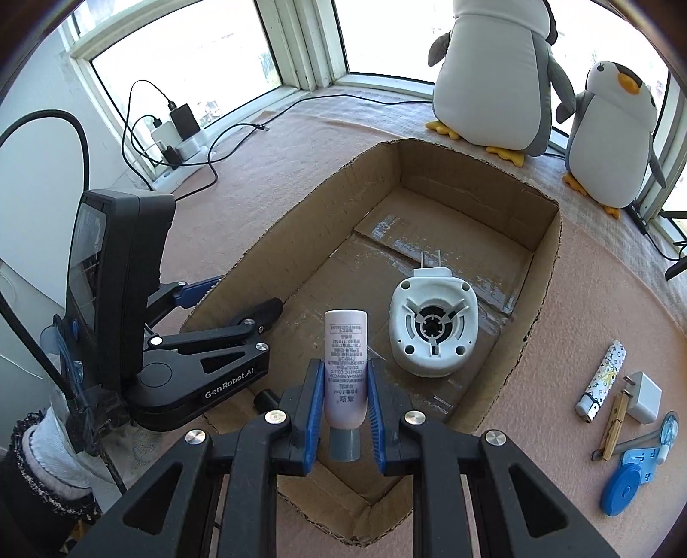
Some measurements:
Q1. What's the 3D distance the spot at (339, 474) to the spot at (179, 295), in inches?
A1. 6.8 in.

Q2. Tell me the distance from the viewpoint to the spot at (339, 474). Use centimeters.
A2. 14.7 cm.

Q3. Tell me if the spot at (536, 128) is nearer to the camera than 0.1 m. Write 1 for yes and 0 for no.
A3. 0

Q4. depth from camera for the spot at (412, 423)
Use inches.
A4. 3.0 in.

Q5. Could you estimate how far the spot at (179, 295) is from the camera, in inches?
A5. 7.0 in.

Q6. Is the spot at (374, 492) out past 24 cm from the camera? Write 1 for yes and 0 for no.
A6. 0

